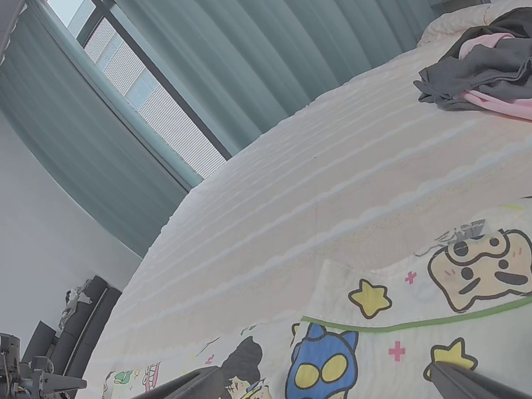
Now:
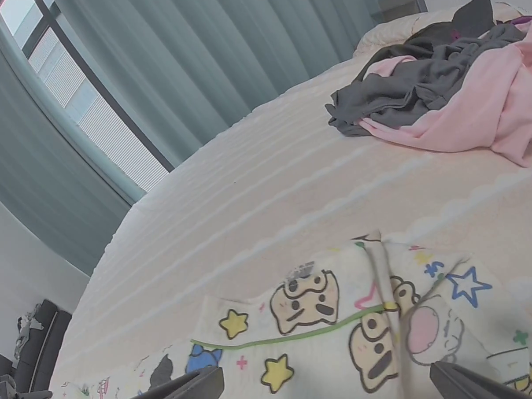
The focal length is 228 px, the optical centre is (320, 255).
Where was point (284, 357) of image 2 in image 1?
[459, 342]
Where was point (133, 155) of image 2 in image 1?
[192, 143]
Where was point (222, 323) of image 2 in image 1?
[353, 296]
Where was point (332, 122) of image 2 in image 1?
[424, 98]
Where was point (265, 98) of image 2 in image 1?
[329, 87]
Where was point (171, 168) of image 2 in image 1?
[230, 156]
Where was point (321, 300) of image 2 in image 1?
[503, 267]
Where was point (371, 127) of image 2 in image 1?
[479, 100]
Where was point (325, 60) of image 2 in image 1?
[388, 50]
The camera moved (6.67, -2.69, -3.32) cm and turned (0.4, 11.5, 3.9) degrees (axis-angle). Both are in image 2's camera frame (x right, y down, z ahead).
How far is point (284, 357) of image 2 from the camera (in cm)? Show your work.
Same point in image 1: (459, 342)
Lens distortion: too large to triangulate
Depth: about 12.7 cm
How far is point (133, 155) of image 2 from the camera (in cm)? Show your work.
Same point in image 1: (192, 143)
Lens distortion: too large to triangulate
Depth: about 124.1 cm
